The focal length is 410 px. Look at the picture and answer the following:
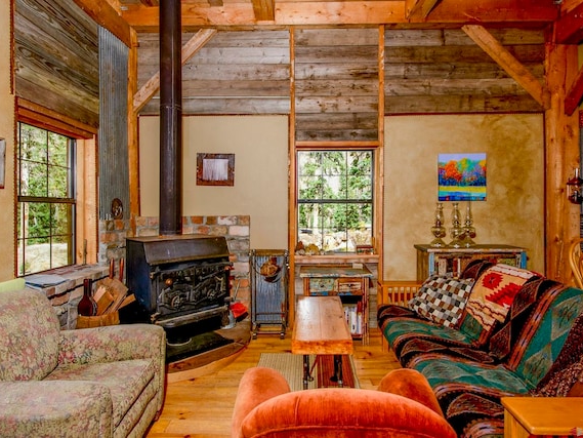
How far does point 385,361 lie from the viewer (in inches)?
139

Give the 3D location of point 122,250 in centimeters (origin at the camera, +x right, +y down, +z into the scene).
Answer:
(-171, 32, 412)

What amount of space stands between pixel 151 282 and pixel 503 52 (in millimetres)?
4356

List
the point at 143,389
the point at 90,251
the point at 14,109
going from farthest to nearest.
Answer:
the point at 90,251, the point at 14,109, the point at 143,389

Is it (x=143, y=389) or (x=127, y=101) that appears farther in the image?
(x=127, y=101)

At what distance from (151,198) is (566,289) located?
13.0ft

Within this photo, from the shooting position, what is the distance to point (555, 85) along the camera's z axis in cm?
442

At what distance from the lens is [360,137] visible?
14.9 ft

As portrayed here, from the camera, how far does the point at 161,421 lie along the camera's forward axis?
254cm

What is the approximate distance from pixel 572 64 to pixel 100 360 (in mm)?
5283

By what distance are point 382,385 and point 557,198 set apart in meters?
3.84

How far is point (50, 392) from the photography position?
1575 millimetres

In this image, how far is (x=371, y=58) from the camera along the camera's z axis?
4516mm

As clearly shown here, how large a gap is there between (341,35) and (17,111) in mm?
3254

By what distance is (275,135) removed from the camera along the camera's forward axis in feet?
15.1

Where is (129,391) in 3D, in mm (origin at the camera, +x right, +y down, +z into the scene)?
(-800, 851, 2013)

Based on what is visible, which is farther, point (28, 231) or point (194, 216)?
point (194, 216)

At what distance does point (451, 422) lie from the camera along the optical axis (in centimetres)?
171

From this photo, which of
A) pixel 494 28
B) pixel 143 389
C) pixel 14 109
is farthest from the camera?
pixel 494 28

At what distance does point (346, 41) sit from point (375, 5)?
46cm

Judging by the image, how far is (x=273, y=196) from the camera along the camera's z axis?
4.61 m

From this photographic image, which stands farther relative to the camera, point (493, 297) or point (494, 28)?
point (494, 28)

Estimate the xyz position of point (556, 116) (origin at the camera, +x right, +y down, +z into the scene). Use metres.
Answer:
(2.89, -1.11, 4.41)
